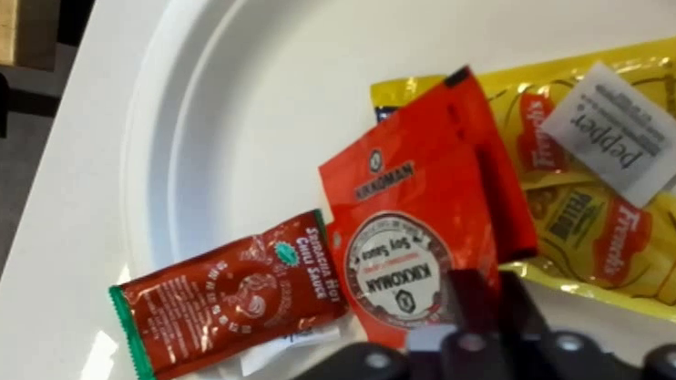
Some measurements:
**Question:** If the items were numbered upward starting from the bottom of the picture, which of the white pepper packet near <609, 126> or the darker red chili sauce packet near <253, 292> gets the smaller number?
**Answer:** the darker red chili sauce packet

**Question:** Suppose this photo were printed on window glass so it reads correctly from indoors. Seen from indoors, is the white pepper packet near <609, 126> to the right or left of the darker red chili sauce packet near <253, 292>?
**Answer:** right

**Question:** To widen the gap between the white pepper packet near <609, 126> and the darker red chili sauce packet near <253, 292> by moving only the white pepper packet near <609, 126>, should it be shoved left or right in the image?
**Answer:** right

